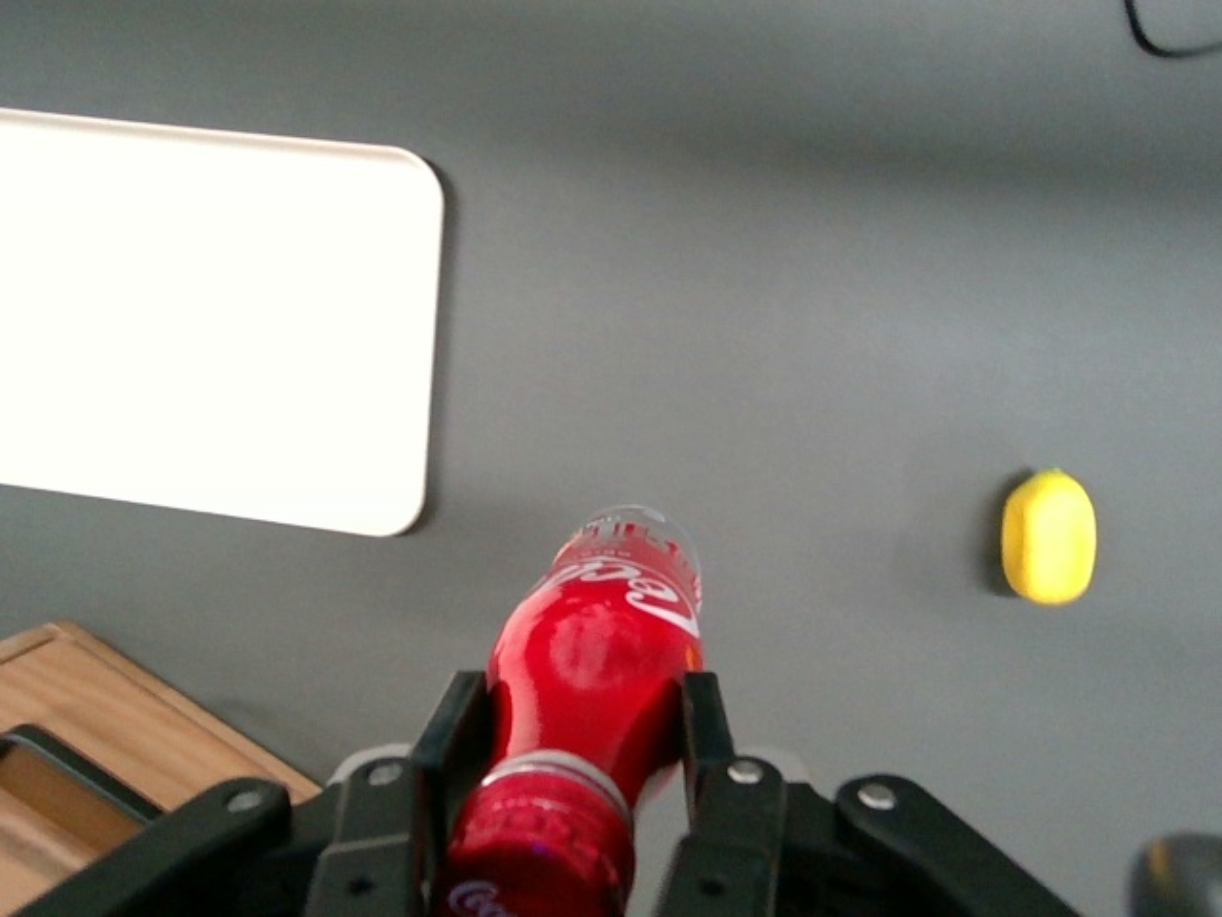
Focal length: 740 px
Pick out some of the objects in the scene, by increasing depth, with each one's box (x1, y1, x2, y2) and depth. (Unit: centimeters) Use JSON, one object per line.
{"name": "yellow lemon", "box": [1001, 468, 1096, 606], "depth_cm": 46.6}
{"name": "white tray", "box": [0, 109, 443, 535], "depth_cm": 51.4}

